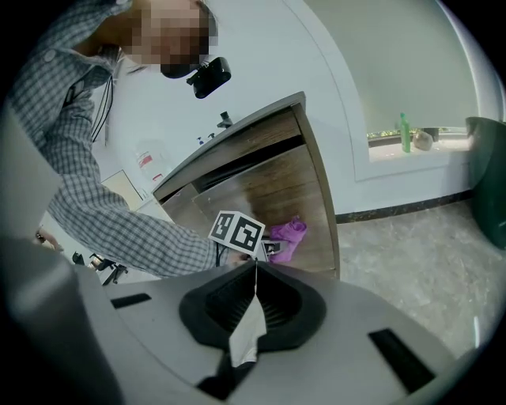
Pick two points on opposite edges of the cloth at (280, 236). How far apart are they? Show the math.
Actual size ≈ 8.6 cm
Opposite edges: (270, 230), (297, 246)
Size in the image = sqrt((297 - 270)^2 + (246 - 230)^2) = 31 px
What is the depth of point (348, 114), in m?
0.429
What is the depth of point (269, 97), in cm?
52.1
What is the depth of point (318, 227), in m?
0.304
